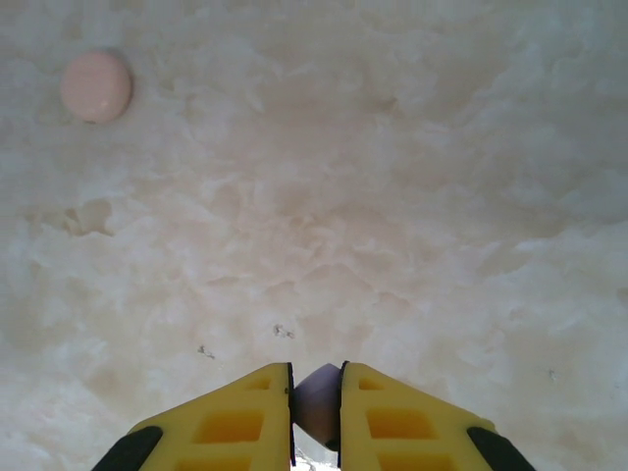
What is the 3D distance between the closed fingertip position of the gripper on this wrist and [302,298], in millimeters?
144

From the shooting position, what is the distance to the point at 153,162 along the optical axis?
0.268 metres

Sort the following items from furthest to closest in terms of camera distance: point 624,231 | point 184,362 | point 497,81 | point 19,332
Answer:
point 19,332
point 184,362
point 497,81
point 624,231

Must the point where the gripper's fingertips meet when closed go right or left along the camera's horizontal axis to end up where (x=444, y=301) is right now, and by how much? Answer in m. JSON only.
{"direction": "right", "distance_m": 0.073}

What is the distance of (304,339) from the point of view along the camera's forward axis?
234 mm

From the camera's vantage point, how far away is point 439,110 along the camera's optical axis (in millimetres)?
230

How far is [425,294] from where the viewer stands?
22.2 cm

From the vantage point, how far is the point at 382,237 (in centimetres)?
23.0

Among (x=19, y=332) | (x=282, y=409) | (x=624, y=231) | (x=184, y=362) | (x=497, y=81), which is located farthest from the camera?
(x=19, y=332)

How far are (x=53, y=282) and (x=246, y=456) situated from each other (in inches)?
11.15

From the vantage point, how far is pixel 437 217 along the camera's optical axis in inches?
8.84

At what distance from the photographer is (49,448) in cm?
26.3

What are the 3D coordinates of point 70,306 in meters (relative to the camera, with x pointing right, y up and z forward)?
(-0.173, -0.047, 0.271)

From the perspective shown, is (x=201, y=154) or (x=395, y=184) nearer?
(x=395, y=184)

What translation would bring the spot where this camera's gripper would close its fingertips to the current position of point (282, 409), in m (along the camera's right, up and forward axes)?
(-0.006, 0.004, -0.023)

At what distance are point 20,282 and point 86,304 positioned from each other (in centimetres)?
6.1

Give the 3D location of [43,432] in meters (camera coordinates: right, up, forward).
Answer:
(-0.188, -0.134, 0.265)

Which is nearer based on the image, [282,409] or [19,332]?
[282,409]

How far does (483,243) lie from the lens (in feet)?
0.715

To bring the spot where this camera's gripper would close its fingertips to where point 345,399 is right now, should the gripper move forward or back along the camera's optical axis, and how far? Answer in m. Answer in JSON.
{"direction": "back", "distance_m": 0.020}

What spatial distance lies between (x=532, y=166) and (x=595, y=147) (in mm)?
33

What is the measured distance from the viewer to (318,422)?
0.090 metres

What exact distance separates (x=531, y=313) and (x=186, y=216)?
0.217 m

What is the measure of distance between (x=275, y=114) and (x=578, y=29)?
18.3 centimetres

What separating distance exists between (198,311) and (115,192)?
0.106 meters

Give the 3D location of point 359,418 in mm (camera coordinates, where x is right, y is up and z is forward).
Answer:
(8, -31, 66)
